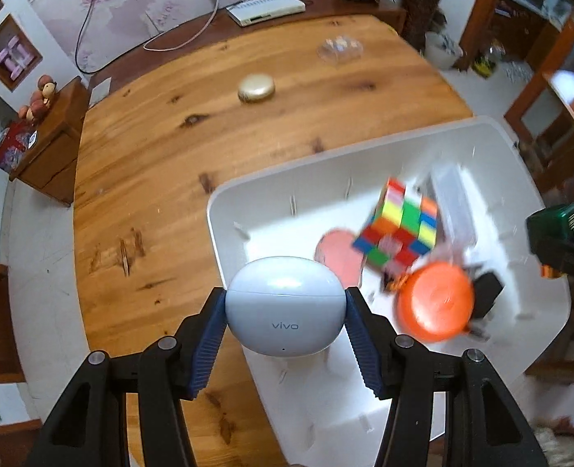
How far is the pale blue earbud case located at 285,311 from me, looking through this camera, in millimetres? 95 mm
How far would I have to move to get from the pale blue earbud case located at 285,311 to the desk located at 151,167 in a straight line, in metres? 0.287 m
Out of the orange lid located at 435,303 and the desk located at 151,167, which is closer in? the orange lid
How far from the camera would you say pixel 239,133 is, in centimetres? 29.4 cm
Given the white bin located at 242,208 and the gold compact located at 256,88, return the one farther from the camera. the gold compact
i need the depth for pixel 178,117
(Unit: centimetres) 31.2 cm
